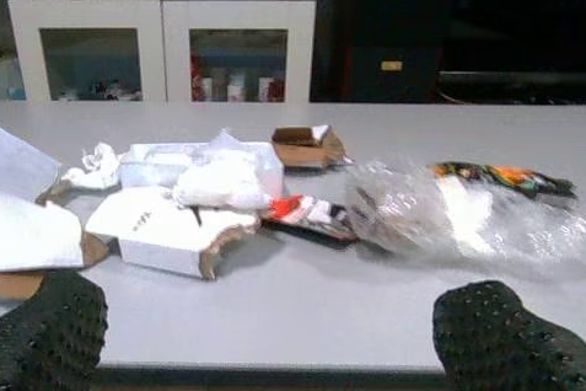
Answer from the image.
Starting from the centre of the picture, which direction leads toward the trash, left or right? left
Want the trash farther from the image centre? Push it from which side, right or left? right
